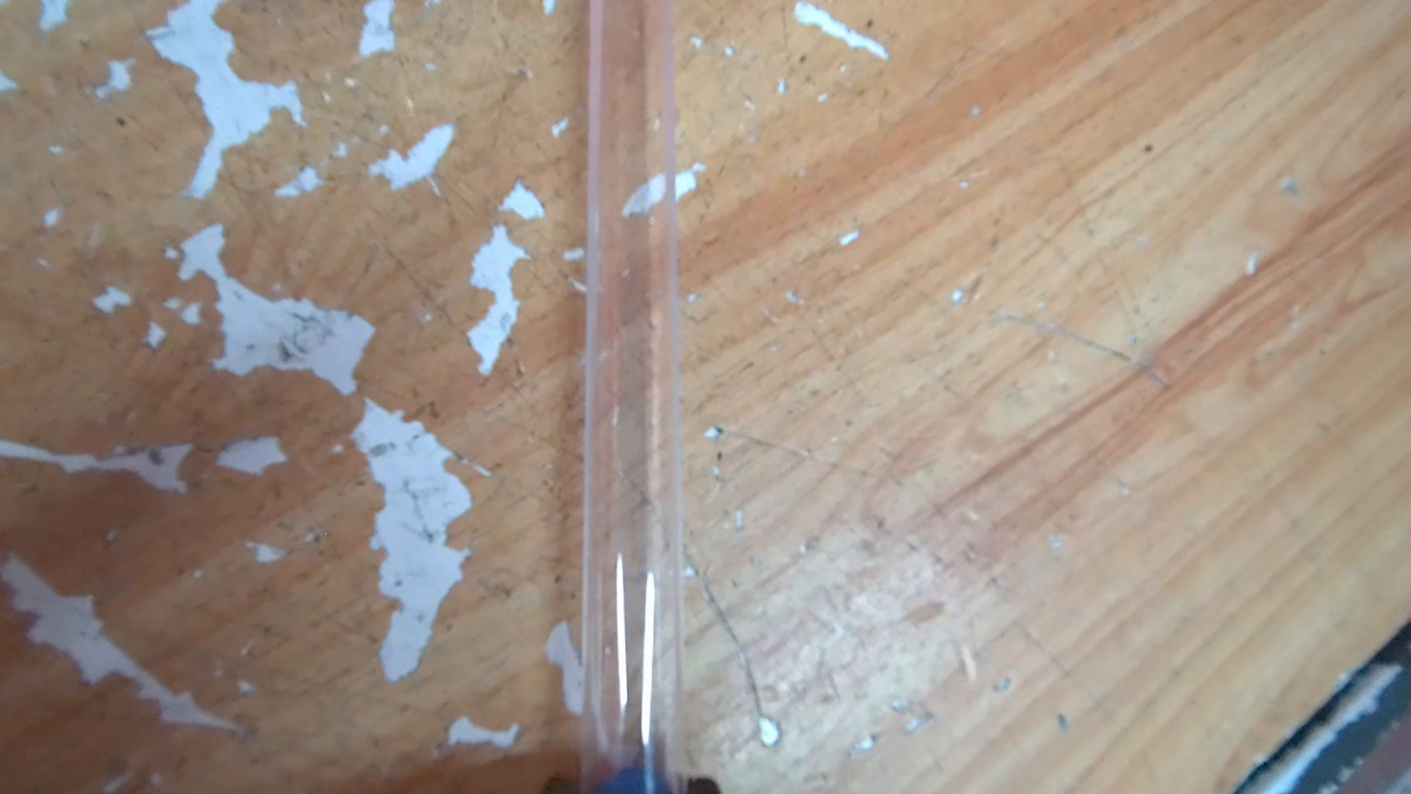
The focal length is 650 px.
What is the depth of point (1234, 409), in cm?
12.6
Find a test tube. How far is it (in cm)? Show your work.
Position in the image: (635, 408)
Endpoints: (586, 436), (680, 435)
Size in the image = sqrt((680 - 586)^2 + (436 - 435)^2) = 94 px
Physical size ≈ 1.5 cm
Distance from the camera = focal length * physical size / size in the image = 650 * 1.5 / 94 = 10.4 cm
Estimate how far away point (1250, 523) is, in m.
0.124
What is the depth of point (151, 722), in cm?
9.1
